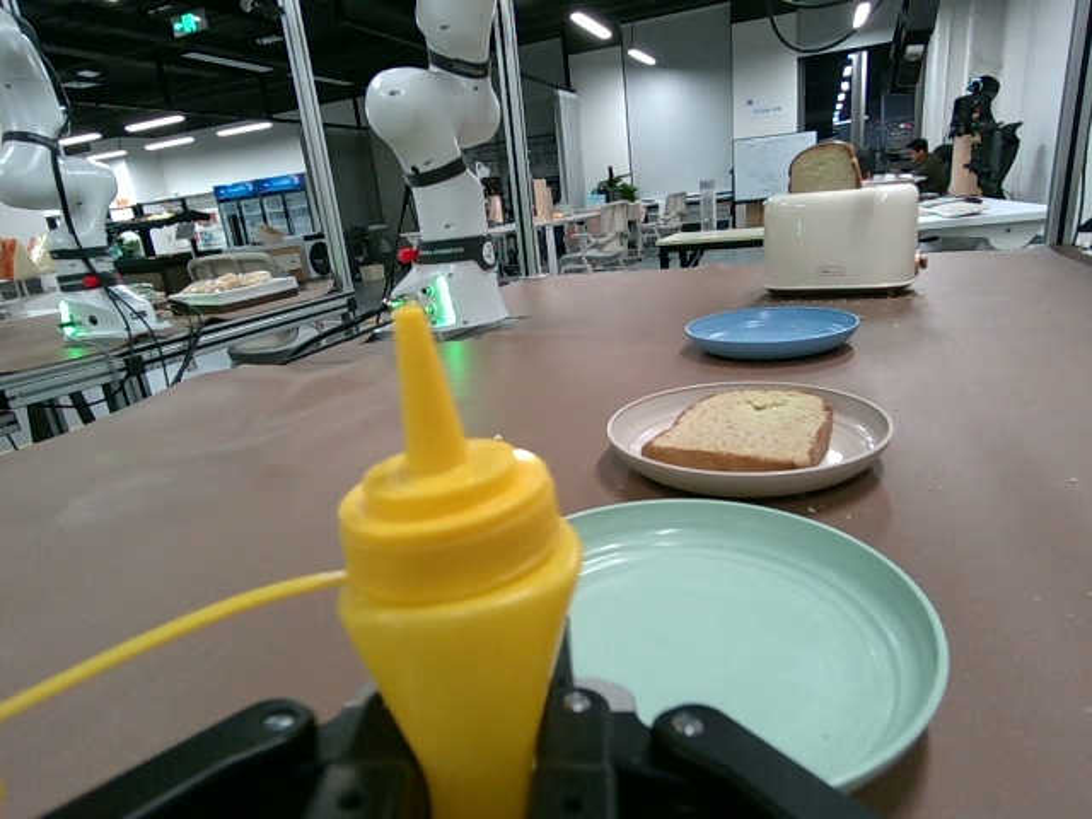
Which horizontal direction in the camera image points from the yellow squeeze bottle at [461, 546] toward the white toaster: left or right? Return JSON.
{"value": "right"}
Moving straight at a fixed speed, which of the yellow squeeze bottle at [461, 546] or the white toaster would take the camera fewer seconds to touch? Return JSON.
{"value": "the yellow squeeze bottle"}
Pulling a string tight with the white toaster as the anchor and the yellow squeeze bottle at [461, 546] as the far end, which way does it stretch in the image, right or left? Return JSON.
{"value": "left"}
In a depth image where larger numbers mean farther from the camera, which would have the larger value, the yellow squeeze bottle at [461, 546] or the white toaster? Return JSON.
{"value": "the white toaster"}
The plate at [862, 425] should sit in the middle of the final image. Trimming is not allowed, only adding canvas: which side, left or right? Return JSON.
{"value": "right"}
